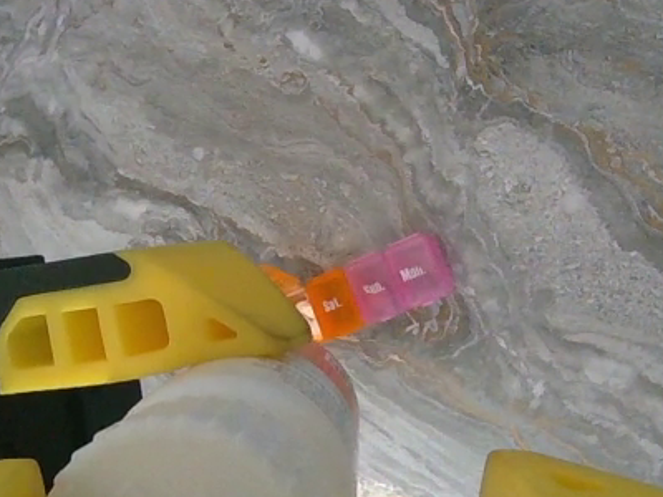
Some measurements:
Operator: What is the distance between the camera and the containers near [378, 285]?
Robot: The range from the camera to the containers near [378, 285] is 39.6 cm.
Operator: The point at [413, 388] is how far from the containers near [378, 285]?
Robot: distance from the containers near [378, 285] to the point at [413, 388] is roughly 7.1 cm
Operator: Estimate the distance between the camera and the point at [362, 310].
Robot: In this image, the depth of the point at [362, 310] is roughly 40.3 cm.
